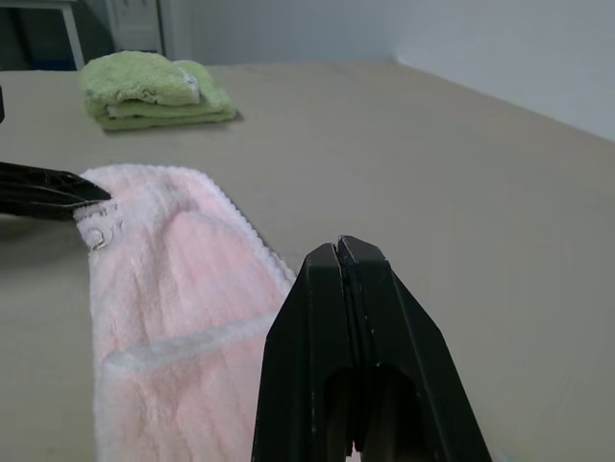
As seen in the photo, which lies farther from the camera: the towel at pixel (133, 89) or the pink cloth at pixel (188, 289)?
towel
